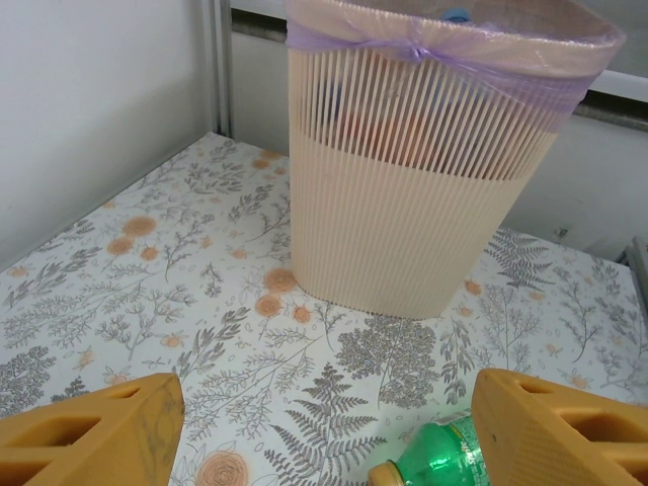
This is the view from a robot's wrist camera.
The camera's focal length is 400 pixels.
Compare the depth of point (400, 127) and point (183, 320). Which is farther? point (183, 320)
Assess if point (418, 110) is at a larger distance from the camera than point (153, 382). yes
What's the 3D distance point (153, 382) to point (400, 127)? In inches, please. A rough figure will do. Write numbers in words. ten inches
ok so point (437, 52) and point (389, 145), which one is further away from the camera in this shot point (389, 145)
Less than 13 inches between the lens and point (99, 268)? no
